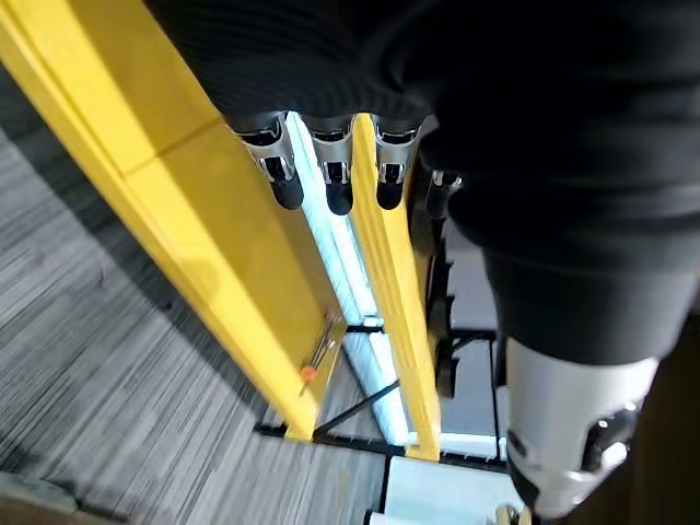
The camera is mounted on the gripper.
Query: what depth is the point at (292, 22) at
Result: 6.0 cm
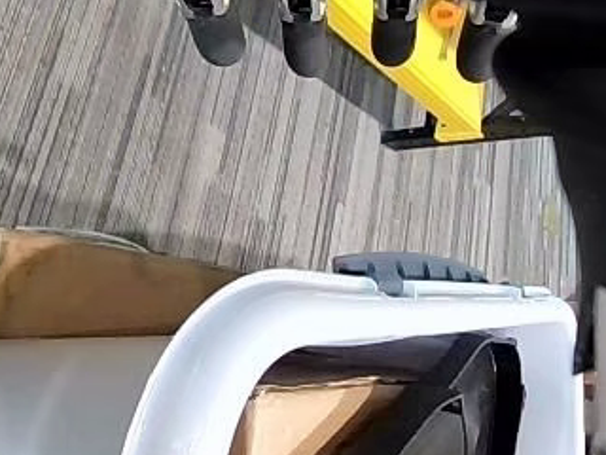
Query: what depth is the point at (464, 177) at
Result: 116.9 cm
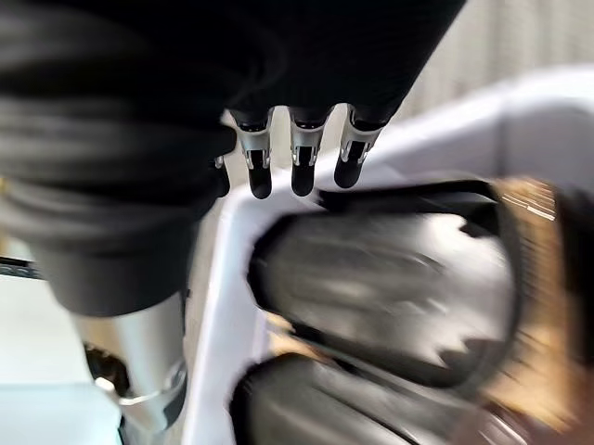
Query: what depth is the point at (479, 380) at
Result: 19.2 cm
